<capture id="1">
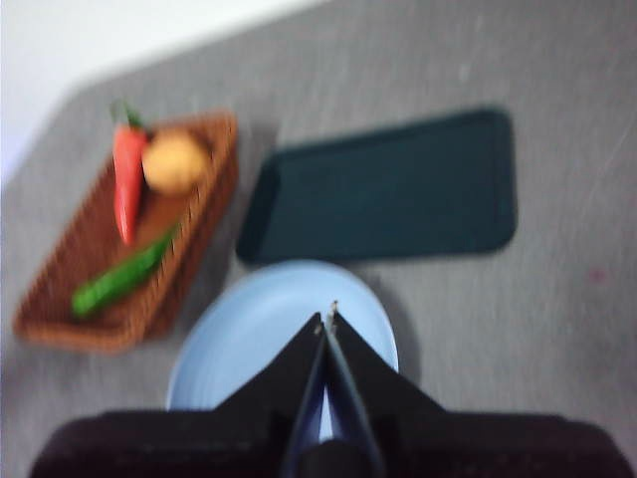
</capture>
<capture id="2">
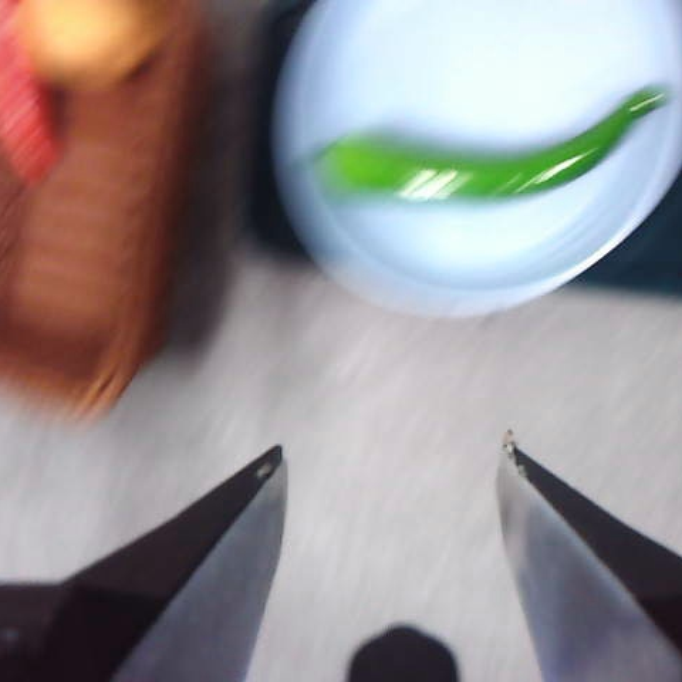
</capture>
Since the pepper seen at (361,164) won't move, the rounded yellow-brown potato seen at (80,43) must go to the right in the image to meet it.
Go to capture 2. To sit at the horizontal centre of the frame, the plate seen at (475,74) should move left.
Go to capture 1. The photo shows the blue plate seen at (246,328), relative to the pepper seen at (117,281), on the right.
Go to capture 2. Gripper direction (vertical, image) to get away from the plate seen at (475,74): down.
